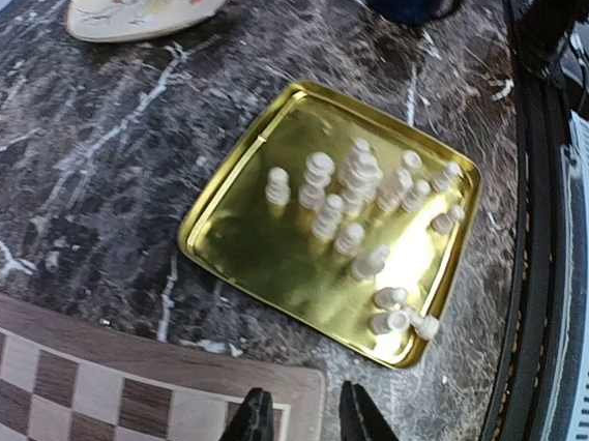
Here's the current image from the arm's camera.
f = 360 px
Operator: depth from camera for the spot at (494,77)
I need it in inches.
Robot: about 12.8 in
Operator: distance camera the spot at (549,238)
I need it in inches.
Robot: about 10.0 in
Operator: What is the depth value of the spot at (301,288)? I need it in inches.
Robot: about 8.9 in
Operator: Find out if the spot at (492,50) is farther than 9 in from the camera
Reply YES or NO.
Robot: YES
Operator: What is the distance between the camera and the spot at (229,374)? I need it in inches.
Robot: about 7.1 in
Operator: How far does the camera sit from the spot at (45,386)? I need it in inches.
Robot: about 6.4 in
